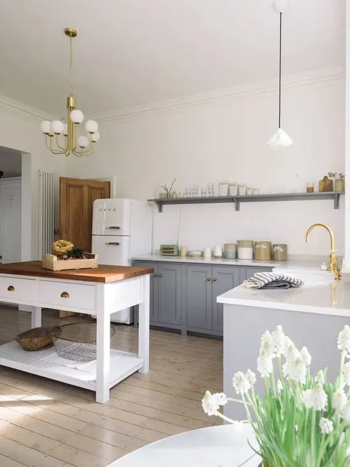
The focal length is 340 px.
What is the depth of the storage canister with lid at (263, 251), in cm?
391.2
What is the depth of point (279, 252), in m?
3.840
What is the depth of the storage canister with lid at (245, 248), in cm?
399.4
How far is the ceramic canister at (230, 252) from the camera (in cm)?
411.7
